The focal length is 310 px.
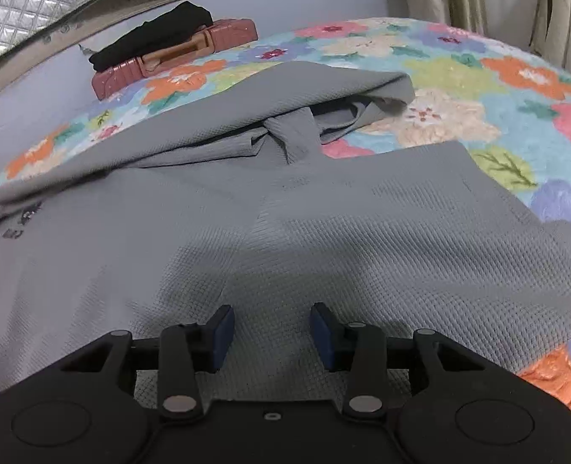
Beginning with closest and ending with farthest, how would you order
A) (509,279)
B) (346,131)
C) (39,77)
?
(509,279) < (346,131) < (39,77)

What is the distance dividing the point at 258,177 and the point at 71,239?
6.72 inches

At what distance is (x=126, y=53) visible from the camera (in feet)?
1.81

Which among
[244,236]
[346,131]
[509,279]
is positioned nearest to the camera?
[509,279]

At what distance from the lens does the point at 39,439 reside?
0.03 meters

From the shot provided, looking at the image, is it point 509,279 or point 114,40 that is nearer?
point 509,279

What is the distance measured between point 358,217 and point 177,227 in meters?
0.12

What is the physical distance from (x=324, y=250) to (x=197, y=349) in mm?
76

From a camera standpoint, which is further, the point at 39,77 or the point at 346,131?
the point at 39,77

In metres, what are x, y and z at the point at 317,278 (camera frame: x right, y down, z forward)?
(0.014, 0.020, 0.133)

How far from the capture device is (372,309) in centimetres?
11.6

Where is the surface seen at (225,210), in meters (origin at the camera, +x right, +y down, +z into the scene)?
(-0.039, -0.014, 0.200)

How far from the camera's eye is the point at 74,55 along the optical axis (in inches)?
26.85

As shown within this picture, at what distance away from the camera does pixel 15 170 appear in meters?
0.45

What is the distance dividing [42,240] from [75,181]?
88 millimetres

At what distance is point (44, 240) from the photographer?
0.23 metres

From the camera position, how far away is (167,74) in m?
0.51

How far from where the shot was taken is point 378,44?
43.5 cm

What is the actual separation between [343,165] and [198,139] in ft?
0.47

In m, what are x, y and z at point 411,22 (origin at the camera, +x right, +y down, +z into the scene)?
(0.287, -0.472, 0.544)

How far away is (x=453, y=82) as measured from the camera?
29.6 cm

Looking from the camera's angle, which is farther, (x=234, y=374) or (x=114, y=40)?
(x=114, y=40)

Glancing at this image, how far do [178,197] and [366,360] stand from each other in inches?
7.51
